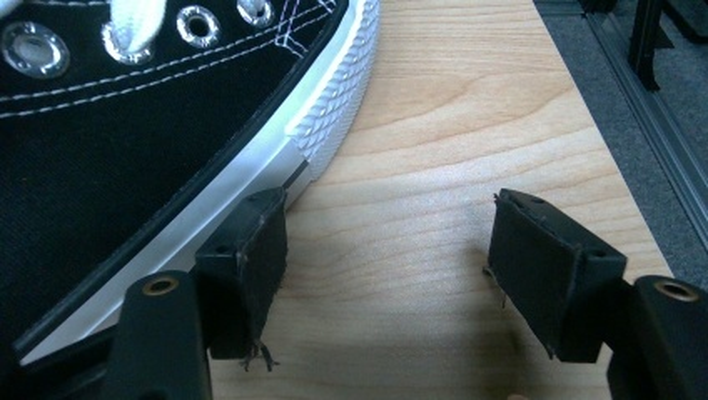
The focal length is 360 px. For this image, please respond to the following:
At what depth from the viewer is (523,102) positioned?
13.7 cm

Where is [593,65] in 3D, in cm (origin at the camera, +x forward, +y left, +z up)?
(99.1, -66.1, 36.8)

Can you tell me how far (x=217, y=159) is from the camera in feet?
0.28

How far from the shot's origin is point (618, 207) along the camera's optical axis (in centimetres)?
11.5

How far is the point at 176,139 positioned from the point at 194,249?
0.084ft

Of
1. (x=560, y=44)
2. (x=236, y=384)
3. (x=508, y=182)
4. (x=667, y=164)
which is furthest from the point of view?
(x=560, y=44)

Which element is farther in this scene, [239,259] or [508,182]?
[508,182]

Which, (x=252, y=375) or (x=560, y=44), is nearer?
(x=252, y=375)

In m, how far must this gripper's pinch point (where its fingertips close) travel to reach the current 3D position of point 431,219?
0.02

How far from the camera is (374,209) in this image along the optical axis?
11.5 centimetres

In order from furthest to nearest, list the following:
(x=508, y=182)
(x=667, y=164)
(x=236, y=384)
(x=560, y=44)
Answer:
(x=560, y=44) → (x=667, y=164) → (x=508, y=182) → (x=236, y=384)

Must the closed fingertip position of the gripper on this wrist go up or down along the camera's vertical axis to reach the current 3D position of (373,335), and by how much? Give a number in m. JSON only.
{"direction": "down", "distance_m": 0.030}

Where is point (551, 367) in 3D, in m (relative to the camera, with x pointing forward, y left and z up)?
(0.093, -0.051, -0.043)

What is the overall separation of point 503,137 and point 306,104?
0.07 meters

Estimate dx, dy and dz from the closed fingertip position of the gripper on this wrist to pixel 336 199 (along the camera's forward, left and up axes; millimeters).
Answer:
(5, 14, 7)

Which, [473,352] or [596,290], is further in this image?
[473,352]

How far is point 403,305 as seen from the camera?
100 millimetres

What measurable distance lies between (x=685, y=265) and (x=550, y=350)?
0.90 m

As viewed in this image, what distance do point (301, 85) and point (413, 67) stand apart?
0.07 m

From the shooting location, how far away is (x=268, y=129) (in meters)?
0.09

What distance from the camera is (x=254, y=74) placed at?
0.09m

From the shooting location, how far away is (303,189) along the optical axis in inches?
4.52

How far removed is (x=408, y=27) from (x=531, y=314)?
0.13 m

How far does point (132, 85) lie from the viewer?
78mm

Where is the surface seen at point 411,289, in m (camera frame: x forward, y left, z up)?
(0.103, -0.016, -0.026)

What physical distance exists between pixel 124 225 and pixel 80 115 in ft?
0.08

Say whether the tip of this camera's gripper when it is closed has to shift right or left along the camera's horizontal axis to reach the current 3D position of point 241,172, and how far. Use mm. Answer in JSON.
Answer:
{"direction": "left", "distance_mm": 37}
